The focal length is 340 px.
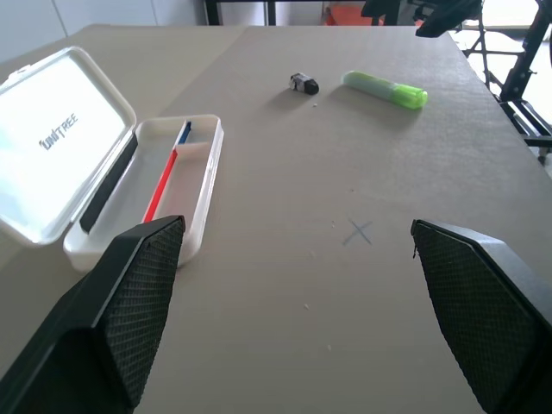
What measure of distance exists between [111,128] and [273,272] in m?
0.206

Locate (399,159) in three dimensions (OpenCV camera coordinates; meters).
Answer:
(0.114, -0.047, 0.313)

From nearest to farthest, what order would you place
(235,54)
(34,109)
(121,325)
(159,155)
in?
(121,325) → (34,109) → (159,155) → (235,54)

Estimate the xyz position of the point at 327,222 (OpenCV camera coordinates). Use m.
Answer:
(0.038, 0.010, 0.250)

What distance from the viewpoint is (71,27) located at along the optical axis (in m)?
0.699

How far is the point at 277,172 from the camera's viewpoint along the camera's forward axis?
30.3cm

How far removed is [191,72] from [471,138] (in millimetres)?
405

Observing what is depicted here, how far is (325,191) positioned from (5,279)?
236 mm

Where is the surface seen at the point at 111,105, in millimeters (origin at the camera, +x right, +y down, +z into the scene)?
(-153, -98, 314)

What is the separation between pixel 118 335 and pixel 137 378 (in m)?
0.013

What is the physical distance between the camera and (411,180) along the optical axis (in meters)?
0.286

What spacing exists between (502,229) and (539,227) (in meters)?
0.027

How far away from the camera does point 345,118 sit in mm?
384

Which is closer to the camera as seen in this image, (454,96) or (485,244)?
(485,244)

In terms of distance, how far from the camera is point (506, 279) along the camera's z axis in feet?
0.213

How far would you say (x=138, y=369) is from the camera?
0.225 ft

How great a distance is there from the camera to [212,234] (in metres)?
0.247

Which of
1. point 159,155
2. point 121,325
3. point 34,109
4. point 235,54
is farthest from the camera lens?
point 235,54

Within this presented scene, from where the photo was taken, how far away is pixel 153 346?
76 mm

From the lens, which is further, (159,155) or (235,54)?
(235,54)

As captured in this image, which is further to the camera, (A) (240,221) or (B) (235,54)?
(B) (235,54)

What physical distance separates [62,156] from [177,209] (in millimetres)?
93

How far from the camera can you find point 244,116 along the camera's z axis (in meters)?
0.398
